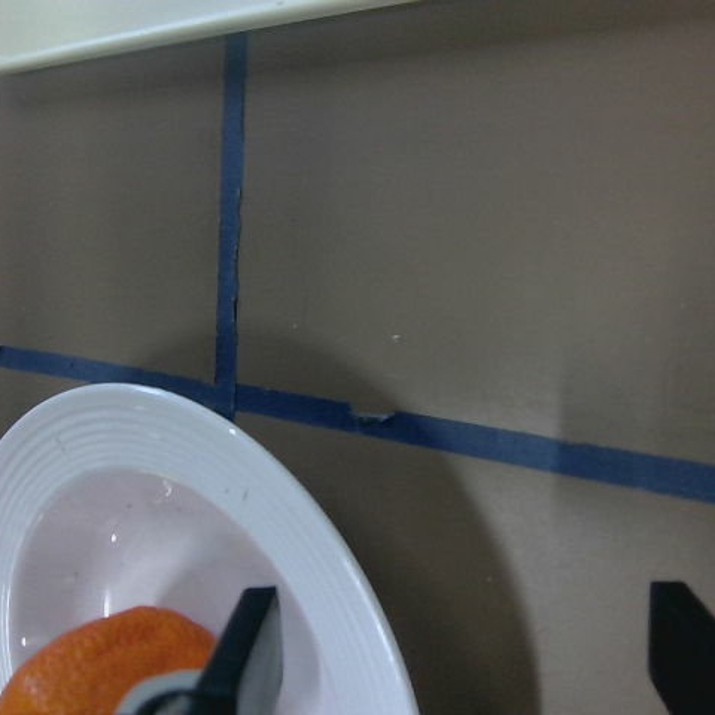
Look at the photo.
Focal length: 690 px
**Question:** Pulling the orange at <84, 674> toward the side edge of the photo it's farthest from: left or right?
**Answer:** Right.

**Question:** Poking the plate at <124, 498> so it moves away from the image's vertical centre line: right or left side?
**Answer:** Right.

